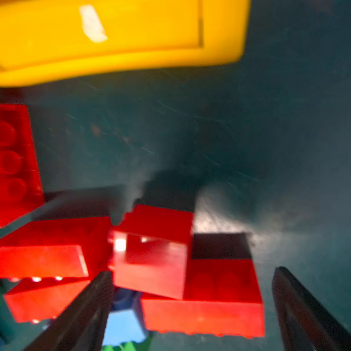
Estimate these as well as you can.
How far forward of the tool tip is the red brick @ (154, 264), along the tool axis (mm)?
10 millimetres

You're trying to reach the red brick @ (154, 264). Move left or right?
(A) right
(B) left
(B)

